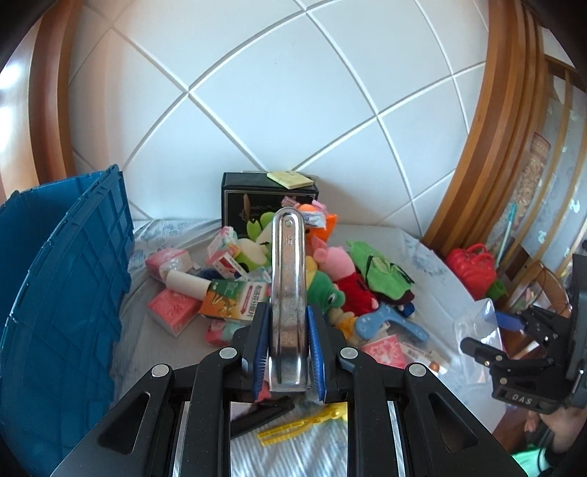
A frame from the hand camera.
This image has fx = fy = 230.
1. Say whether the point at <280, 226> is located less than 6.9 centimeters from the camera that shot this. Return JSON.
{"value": false}
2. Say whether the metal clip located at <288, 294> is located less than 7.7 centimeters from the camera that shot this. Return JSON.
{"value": false}
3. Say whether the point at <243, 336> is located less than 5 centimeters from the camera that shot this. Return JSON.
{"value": false}
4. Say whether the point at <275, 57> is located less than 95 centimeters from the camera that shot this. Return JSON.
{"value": true}
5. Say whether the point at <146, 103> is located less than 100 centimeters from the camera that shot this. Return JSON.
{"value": true}
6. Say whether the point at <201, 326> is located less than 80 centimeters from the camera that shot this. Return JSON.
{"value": true}
